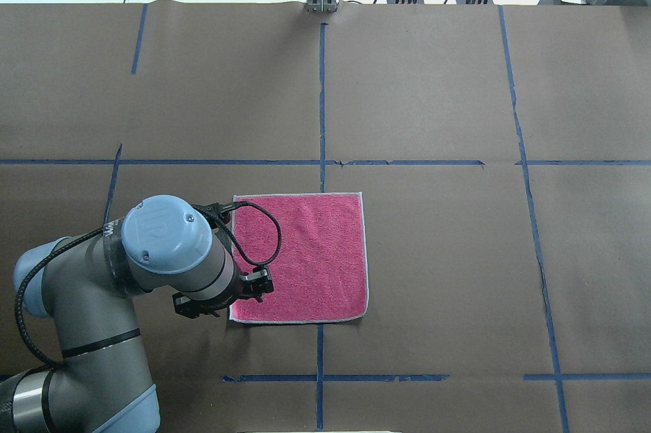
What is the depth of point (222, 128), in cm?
92.7
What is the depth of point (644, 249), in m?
0.839
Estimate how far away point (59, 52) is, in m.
0.983
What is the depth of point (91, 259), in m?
0.449
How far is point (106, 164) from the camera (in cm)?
89.3
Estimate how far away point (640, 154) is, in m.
0.903
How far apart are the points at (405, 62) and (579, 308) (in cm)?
59.5
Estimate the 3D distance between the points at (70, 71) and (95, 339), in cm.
75.5
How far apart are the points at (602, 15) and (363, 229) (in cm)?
75.3
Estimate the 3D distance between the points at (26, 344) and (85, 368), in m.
0.439
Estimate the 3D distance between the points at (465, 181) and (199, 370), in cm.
59.3
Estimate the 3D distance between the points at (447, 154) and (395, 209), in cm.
15.9
